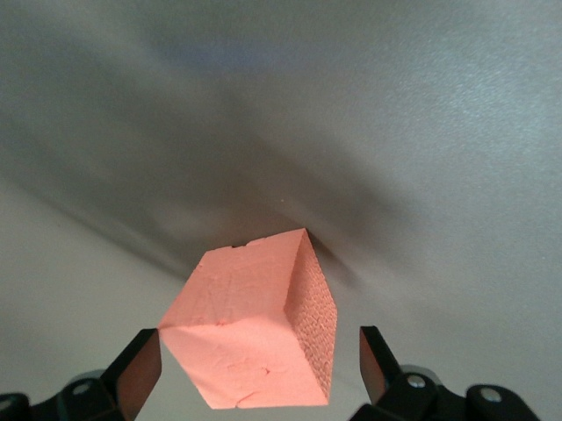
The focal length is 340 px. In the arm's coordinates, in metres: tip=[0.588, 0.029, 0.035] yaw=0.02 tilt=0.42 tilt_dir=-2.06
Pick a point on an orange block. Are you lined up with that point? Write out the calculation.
Orange block: pixel (255, 338)
Where the gripper would land: (260, 335)
Gap right in the picture: about 0.004 m
Gap up in the picture: about 0.022 m
Picture right, in the arm's axes = (cos(yaw), sin(yaw)) = (cos(0.02), sin(0.02)) = (1.000, 0.020)
Picture up, in the arm's axes = (-sin(yaw), cos(yaw)) = (-0.020, 1.000)
Move = gap right * picture right + gap up * picture up = 0.004 * (1.000, 0.020) + 0.022 * (-0.020, 1.000) = (0.004, 0.022) m
Target = tip + move = (0.588, 0.029) + (0.004, 0.022) = (0.592, 0.051) m
Distance to move = sqrt(0.004^2 + 0.022^2) = 0.022 m
Lined up (within 0.02 m)? 0.022 >= 0.02, so no
